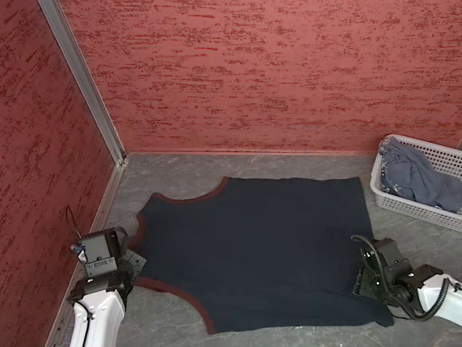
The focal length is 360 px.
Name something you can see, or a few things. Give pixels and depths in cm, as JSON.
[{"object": "grey blue tank top", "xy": [404, 171], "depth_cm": 103.7}, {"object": "white plastic laundry basket", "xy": [438, 184], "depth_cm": 109.3}]
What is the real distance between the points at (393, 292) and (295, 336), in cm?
30.2
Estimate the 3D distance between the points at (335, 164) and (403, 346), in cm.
59.8
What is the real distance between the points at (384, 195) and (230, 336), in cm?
56.2
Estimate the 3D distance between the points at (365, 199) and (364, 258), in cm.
39.1
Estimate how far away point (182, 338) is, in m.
0.847
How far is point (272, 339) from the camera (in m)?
0.848
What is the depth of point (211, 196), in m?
1.112
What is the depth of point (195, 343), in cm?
84.1
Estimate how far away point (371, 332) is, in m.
0.865
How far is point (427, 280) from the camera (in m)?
0.633
